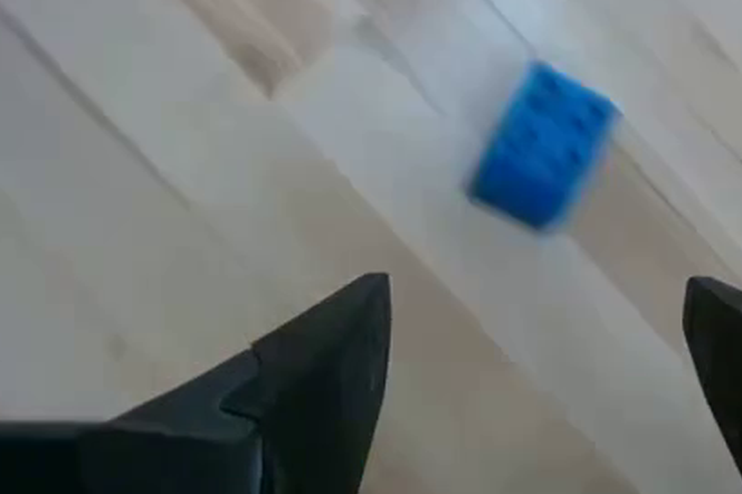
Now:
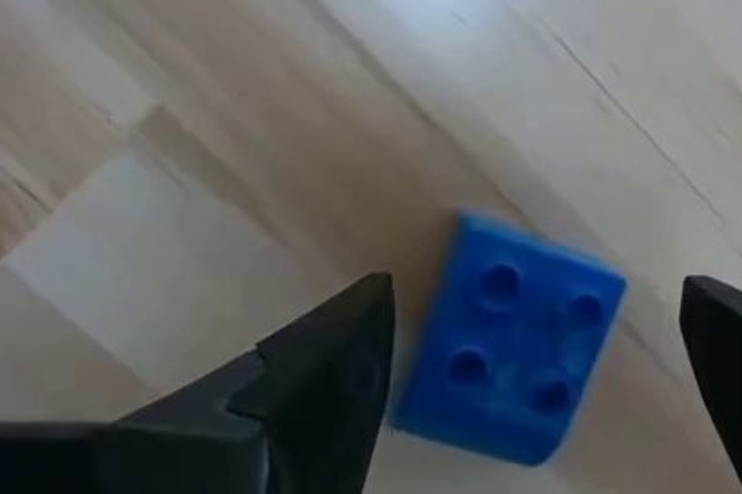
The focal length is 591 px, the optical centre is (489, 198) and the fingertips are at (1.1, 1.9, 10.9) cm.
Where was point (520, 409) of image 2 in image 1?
[546, 170]
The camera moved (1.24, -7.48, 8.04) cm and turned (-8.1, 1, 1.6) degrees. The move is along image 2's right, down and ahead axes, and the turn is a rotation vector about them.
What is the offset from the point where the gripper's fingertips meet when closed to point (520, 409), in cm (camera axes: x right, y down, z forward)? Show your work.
Same point in image 1: (546, 170)
Lens distortion: small
Without the rotation = (546, 170) rotated by (8.1, -1, -1.6) degrees = (534, 84)
Disparity in y = 84 - 409 = -325 px
Pixels from centre = 84 - 198 = -114 px
Depth = (focal length * move down - pixels from centre * move ahead) / disparity = (591 * (-7.48) - (-114) * 8.04) / (-325) = (-4420.68 - (-916.56)) / (-325) = -3504.12 / (-325) = 10.8 cm
Right of the camera = (x - centre x) * depth / focal length = (520 - 489) * 10.8 / 591 = 0.6 cm
Down from the camera = (y - centre y) * depth / focal length = (409 - 198) * 10.8 / 591 = 3.9 cm
Offset = (right, down, depth) - fingertips = (0.6, 3.9, 10.8) - (1.1, 1.9, 10.9) = (-0.5, 2.0, -0.1) cm
If I closed now, would that point be between the fingertips? no
